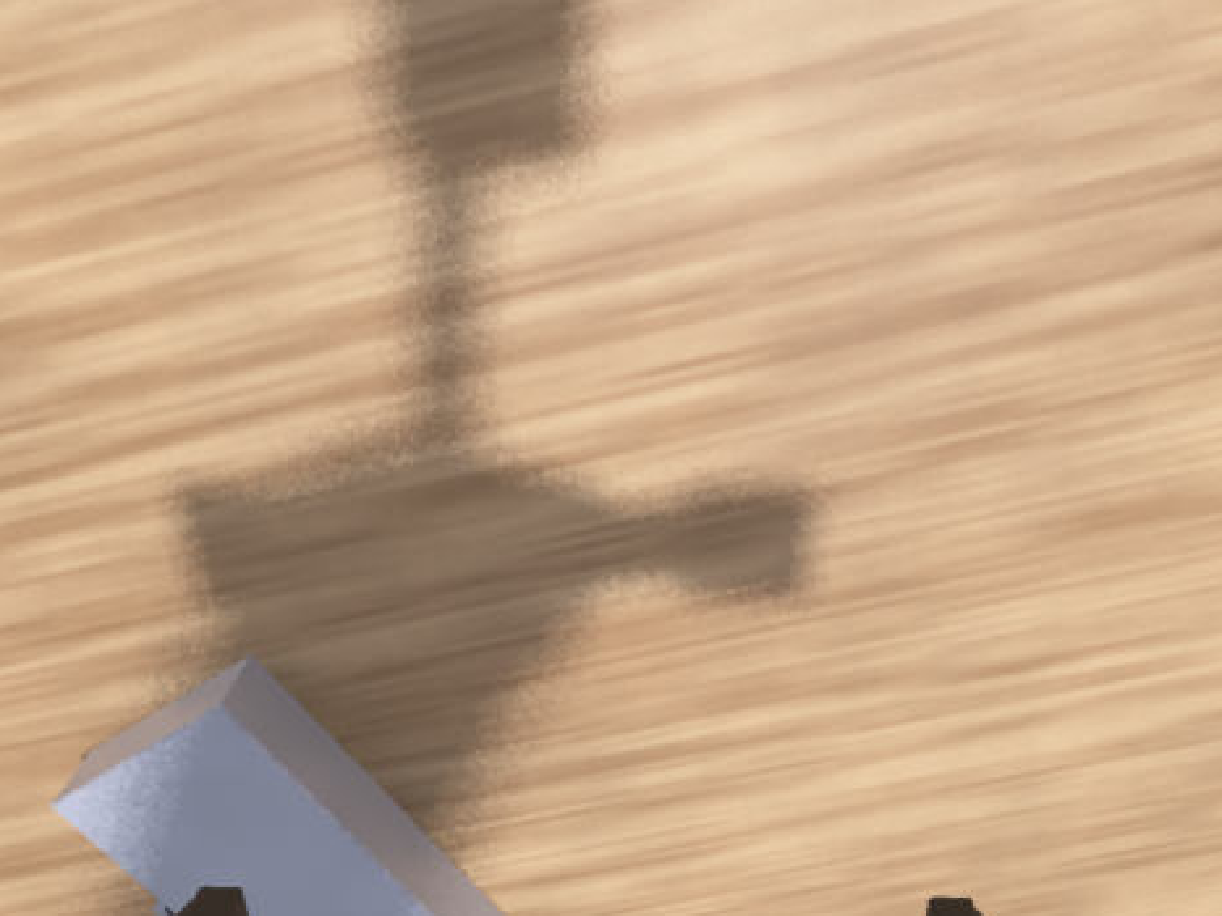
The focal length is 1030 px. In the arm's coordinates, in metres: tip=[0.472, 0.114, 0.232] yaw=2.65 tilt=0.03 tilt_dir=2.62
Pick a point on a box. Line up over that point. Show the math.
Box: at (304, 870)
Going straight down, the gripper lands at: (613, 473)
Offset right in the picture ≈ -0.084 m
Offset up in the picture ≈ -0.107 m
Picture right, in the arm's axes = (cos(yaw), sin(yaw)) = (cos(2.65), sin(2.65)) = (-0.882, 0.472)
Picture up, in the arm's axes = (-sin(yaw), cos(yaw)) = (-0.472, -0.882)
Move = offset right · picture right + offset up · picture up = -0.084 · (-0.882, 0.472) + (-0.107) · (-0.472, -0.882) = (0.125, 0.055) m
Target = tip + move = (0.472, 0.114) + (0.125, 0.055) = (0.597, 0.169) m
Length of the move = √(0.125² + 0.055²) = 0.137 m
Lined up already (within 0.02 m)? 0.137 ≥ 0.02, so no
